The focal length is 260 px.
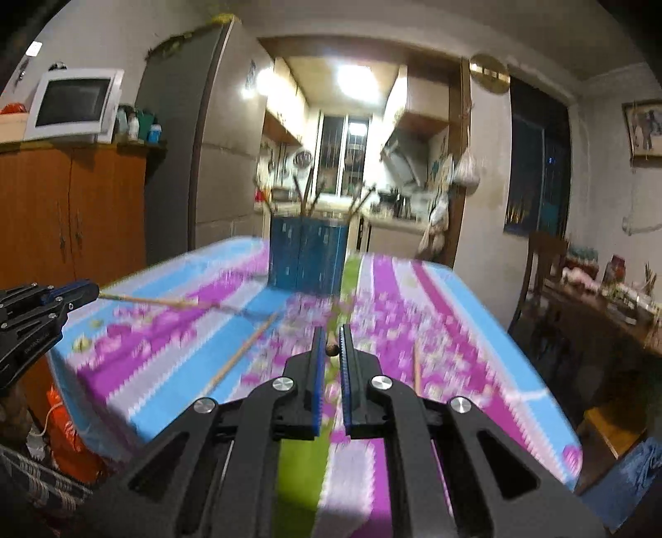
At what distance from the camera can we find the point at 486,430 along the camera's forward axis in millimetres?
52

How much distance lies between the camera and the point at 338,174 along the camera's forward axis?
3.600 m

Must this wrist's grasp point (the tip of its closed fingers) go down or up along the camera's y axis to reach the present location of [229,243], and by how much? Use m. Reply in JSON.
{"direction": "up", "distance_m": 0.136}

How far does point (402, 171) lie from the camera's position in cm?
260.2

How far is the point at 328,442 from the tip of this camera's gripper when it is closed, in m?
0.114

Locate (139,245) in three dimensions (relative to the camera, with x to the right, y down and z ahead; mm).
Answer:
(-860, -125, 883)

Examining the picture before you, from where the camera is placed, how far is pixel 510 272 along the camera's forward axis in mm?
1544

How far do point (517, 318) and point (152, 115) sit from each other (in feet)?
8.459

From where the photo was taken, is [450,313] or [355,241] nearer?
[450,313]

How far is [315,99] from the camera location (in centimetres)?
292.6

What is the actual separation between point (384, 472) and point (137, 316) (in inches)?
15.06

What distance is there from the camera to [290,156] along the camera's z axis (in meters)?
3.421

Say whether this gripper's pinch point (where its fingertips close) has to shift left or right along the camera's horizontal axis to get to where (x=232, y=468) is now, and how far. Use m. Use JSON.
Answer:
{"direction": "left", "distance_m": 0.025}

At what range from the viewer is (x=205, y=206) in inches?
38.97

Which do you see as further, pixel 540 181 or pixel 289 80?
pixel 289 80

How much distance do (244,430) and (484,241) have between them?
1802 millimetres

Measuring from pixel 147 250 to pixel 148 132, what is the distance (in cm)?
56.1

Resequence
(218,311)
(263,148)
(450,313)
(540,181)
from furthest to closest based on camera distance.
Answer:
(263,148) > (540,181) > (450,313) > (218,311)

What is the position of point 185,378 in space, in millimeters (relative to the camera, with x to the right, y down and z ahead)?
(-155, 110, 218)

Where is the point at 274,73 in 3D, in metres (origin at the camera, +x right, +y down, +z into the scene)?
(-0.530, -1.826, 1.730)

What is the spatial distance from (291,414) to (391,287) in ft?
1.693

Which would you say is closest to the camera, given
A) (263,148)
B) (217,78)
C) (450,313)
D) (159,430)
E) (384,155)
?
(159,430)

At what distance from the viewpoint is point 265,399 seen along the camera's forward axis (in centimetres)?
7.0

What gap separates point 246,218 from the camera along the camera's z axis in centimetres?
138.4

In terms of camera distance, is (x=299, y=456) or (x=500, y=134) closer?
(x=299, y=456)

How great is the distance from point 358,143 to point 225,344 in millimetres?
3798

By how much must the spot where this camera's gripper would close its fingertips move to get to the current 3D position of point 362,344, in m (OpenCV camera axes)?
(0.039, 0.059, 0.202)
